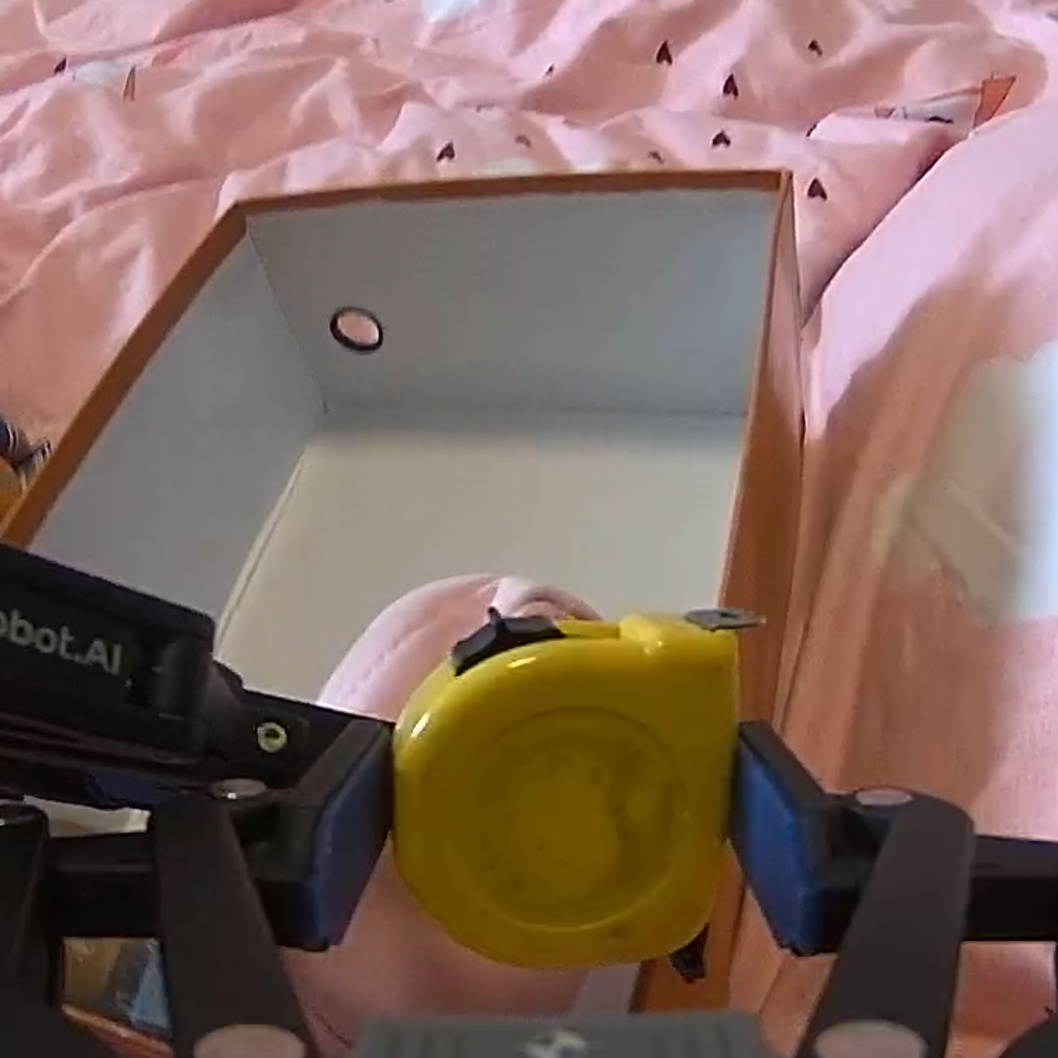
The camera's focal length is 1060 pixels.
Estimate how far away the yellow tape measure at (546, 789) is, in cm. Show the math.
Physical size: about 4.0 cm
Opposite edges: (395, 789), (729, 789)
Size in pixels = 729 - 395 = 334 px
Distance from the camera = focal length * physical size / size in pixels = 1060 * 4.0 / 334 = 12.7 cm
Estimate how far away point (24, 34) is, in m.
0.719
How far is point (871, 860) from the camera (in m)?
0.093
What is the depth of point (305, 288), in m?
0.413
